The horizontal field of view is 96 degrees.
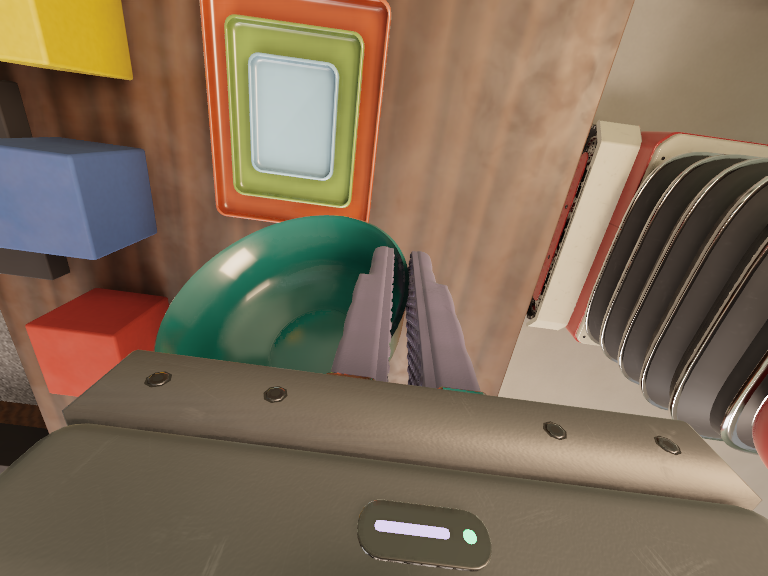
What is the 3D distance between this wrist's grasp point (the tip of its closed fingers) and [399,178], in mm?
178

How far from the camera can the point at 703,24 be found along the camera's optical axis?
0.876 metres

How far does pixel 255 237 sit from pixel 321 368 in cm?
10.5

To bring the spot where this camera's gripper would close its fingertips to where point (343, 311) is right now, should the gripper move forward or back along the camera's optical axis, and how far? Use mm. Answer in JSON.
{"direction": "forward", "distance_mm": 44}

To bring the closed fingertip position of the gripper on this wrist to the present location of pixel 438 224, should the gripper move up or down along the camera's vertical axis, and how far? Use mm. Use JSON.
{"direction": "up", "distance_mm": 56}

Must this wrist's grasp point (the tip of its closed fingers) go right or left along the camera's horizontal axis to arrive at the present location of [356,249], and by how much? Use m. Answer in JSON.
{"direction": "left", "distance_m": 0.029}

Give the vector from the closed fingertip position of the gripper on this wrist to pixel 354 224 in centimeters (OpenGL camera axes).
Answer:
(-3.0, 3.1, -2.6)

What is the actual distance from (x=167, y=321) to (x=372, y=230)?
0.444ft

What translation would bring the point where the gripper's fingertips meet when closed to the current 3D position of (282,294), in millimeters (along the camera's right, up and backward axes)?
(-87, -17, -56)

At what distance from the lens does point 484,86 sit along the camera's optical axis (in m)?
0.317

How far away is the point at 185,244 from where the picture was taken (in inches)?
15.55

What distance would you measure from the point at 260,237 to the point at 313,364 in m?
0.099

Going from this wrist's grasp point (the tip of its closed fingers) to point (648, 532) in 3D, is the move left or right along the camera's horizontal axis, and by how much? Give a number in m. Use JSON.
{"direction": "right", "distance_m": 0.032}

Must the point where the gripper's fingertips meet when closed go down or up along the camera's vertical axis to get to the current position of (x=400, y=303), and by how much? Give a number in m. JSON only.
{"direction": "down", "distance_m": 0.020}

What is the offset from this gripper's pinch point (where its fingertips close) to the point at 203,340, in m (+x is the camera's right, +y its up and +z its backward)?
(-0.126, -0.046, -0.016)

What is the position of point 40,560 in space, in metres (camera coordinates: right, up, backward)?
(-0.041, -0.033, -0.041)

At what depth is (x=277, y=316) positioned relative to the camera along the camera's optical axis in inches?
10.11

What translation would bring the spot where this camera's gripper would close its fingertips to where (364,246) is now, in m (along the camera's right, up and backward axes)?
(-0.023, 0.016, -0.030)

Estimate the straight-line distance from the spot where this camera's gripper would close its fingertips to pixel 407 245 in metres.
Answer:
0.181

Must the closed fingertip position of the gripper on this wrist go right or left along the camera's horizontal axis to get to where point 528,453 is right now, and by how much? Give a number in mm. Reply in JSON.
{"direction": "right", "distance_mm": 18}
